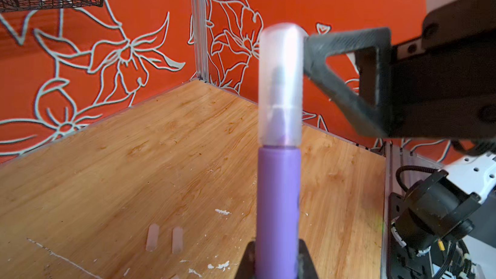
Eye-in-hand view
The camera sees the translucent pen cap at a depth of 6.2 cm.
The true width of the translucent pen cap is 1.4 cm.
